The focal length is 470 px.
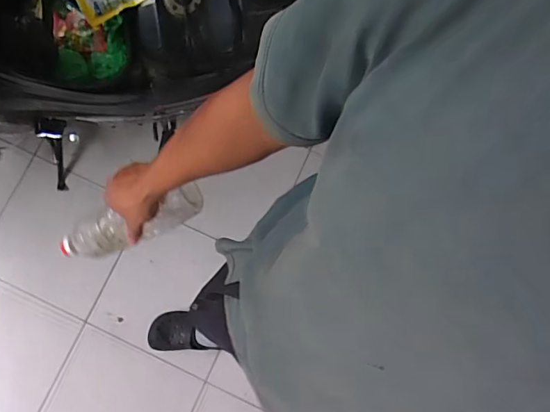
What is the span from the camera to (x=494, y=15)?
0.709 ft

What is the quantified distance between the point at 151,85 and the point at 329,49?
71.3cm

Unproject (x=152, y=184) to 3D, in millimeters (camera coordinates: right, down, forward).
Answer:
(-160, -27, 592)

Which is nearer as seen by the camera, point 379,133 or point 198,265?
point 379,133

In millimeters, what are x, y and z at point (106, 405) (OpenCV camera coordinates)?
(-525, 623, 1363)

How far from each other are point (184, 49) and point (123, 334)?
0.927m

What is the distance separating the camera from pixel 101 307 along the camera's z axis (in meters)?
1.424

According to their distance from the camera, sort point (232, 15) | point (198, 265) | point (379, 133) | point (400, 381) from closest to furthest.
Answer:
1. point (379, 133)
2. point (400, 381)
3. point (232, 15)
4. point (198, 265)

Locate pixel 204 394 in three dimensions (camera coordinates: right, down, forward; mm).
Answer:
(-224, 594, 1427)

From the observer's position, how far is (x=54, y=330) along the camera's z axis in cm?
138.3

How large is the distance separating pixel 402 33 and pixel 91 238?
2.051ft

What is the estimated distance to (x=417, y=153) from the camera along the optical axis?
23.6cm

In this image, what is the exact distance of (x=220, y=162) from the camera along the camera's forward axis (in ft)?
1.776

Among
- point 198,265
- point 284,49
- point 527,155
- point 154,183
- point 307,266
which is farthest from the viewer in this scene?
point 198,265

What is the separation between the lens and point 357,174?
26.7 cm

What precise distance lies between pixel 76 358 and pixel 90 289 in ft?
0.729

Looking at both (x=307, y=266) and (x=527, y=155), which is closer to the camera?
(x=527, y=155)

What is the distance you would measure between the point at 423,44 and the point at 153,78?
78.8 centimetres

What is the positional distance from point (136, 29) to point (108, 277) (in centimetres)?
84.8

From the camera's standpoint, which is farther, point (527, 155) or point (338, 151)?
point (338, 151)

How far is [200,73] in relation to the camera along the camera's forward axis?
0.946 meters

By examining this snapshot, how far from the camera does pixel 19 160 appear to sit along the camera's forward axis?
1.485 m

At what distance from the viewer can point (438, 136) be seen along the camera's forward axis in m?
0.229
